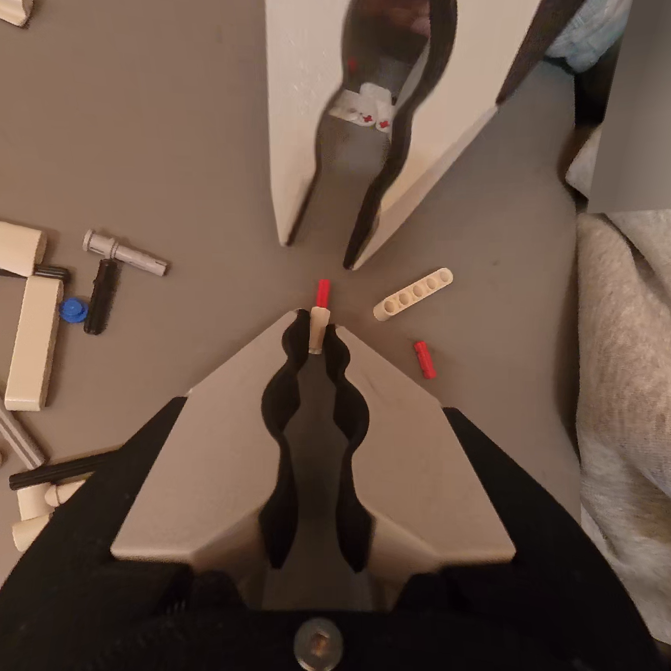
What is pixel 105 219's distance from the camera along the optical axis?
13.7 cm

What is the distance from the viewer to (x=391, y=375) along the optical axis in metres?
0.105

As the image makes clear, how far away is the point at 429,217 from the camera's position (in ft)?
0.633

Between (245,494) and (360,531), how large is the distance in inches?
0.86

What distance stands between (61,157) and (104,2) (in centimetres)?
6.8

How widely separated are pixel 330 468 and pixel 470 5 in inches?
5.55

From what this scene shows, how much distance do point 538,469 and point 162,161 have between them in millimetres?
194

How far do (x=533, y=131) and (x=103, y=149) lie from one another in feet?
0.713

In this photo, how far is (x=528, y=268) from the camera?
0.686 ft

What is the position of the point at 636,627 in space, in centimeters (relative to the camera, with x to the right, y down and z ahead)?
(4.1, 4.0, 5.4)

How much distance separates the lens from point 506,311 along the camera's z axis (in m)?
0.195

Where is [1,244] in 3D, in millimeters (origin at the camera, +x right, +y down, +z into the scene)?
(-95, -25, 116)

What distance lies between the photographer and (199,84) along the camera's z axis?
0.545ft

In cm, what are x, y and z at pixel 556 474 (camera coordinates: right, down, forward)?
(9.8, 6.2, 18.0)

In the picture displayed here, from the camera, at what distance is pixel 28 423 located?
112 millimetres

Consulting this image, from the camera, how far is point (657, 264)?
0.197 m

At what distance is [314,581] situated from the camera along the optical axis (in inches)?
5.05
